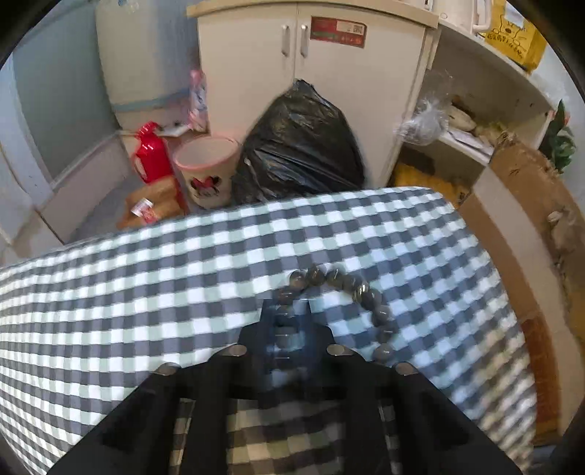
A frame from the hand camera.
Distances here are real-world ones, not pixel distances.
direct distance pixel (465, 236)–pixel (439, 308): 72 millimetres.
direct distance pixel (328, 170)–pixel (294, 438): 589 millimetres.
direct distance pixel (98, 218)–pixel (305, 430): 1241 millimetres.
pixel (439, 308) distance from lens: 122 millimetres.
